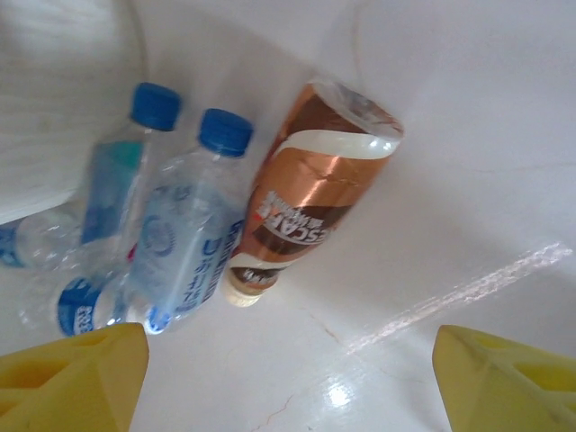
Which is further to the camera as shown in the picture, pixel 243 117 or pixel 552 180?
pixel 243 117

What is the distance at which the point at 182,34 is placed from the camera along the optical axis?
24.7 centimetres

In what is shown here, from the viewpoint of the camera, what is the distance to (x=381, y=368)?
10.00 inches

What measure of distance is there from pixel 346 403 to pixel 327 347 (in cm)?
5.0

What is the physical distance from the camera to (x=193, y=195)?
216 millimetres

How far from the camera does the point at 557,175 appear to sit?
181 mm

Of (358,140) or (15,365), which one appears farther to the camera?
(358,140)

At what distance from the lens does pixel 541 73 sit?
6.78 inches

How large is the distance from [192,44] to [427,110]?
0.541 ft

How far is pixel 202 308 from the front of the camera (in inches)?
12.23

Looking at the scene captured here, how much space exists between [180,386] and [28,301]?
164 mm

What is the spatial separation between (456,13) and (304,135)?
0.342 ft

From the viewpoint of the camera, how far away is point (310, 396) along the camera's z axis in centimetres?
28.9

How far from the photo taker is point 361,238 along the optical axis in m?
0.234

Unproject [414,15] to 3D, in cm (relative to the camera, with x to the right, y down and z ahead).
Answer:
(6.9, -10.7, 18.8)

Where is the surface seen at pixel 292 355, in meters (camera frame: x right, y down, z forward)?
(0.005, 0.112, 0.284)

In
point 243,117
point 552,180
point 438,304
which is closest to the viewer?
point 552,180

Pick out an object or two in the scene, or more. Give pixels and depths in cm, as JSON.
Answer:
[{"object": "copper-brown bottle", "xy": [316, 179], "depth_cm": 17.3}]
